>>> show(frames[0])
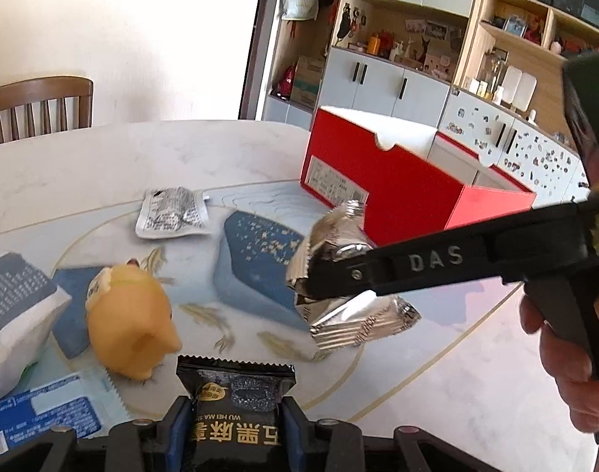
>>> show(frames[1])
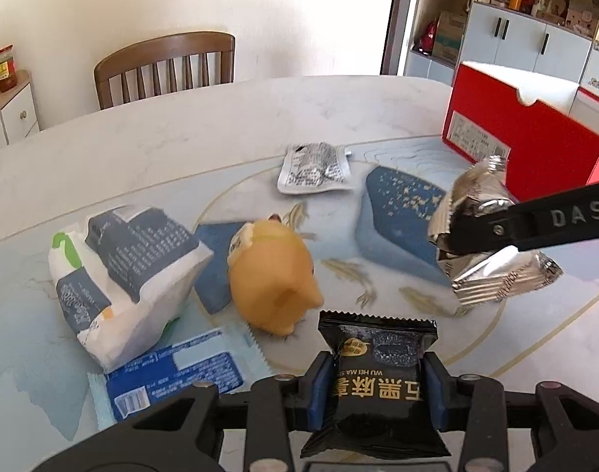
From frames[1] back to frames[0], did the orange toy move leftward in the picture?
yes
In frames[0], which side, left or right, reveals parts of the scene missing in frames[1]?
right
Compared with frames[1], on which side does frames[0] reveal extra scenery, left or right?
right
